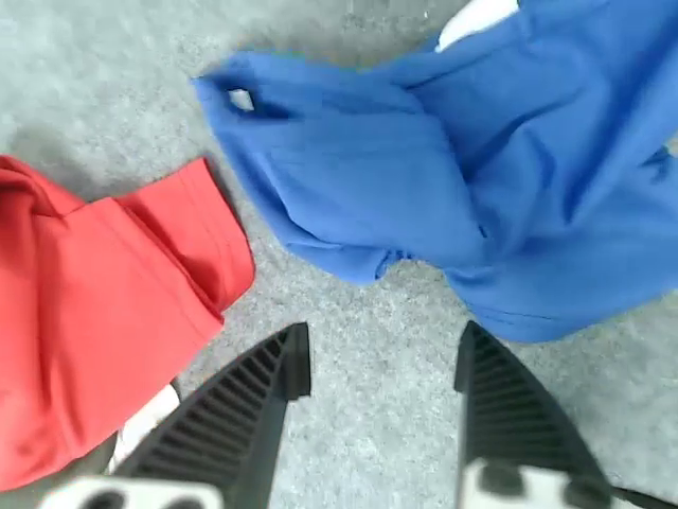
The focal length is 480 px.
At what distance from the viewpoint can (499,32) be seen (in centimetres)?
22.4

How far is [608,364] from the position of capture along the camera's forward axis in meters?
0.24

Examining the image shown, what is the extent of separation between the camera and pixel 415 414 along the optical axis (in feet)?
0.87

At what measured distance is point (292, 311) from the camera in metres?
0.28

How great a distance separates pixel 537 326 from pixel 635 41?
0.13 meters

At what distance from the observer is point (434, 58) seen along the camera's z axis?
23.0cm

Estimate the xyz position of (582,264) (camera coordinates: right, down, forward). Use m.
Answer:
(0.114, 0.004, 0.223)

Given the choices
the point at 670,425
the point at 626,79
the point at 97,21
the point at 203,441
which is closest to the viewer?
the point at 203,441

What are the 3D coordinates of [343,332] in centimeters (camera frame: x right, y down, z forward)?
(0.4, 4.3, 27.0)

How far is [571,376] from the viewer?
0.25 meters

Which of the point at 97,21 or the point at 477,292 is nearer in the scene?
the point at 477,292

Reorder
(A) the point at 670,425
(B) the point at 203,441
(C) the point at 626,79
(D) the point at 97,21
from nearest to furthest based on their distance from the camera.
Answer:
(B) the point at 203,441
(C) the point at 626,79
(A) the point at 670,425
(D) the point at 97,21

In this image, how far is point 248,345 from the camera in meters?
0.28

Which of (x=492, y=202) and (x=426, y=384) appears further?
(x=426, y=384)

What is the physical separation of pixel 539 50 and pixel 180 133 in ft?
0.64

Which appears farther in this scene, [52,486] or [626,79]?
[52,486]

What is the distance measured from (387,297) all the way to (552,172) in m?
0.10

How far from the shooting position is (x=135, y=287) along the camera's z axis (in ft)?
0.86

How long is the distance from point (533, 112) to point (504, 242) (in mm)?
64

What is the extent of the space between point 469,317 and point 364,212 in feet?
0.31

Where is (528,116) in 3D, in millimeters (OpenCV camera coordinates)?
(91, -66, 228)

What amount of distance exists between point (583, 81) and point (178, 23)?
214 millimetres

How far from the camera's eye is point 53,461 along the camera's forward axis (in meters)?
0.24
